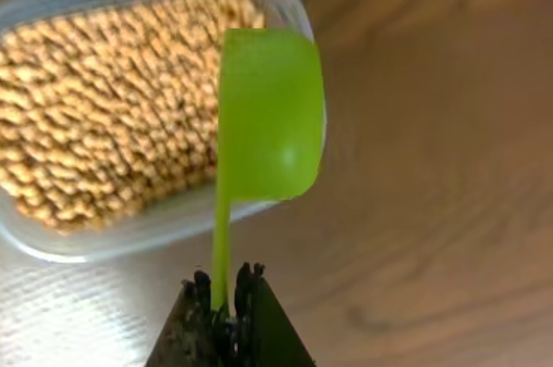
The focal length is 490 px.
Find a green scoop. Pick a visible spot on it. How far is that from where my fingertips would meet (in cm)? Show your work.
Where the fingertips would meet: at (212, 328), depth: about 9.5 cm
Green scoop: at (266, 109), depth: about 10.7 cm
Ahead = object depth - fingertip depth = 10.7 - 9.5 = 1.2 cm
Right of the fingertips: about 1.2 cm
Down from the fingertips: about -4.4 cm
Distance = sqrt(ahead^2 + right^2 + down^2) = sqrt(1.2^2 + 1.2^2 + (-4.4)^2) = 4.7 cm
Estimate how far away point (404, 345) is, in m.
0.362
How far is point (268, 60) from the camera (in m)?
0.111
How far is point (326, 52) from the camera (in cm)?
30.5
